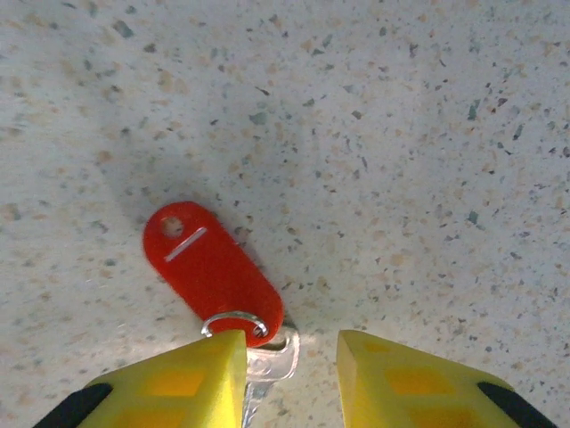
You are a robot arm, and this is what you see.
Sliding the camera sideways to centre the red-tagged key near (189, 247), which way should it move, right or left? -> left
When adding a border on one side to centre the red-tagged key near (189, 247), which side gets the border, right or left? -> left
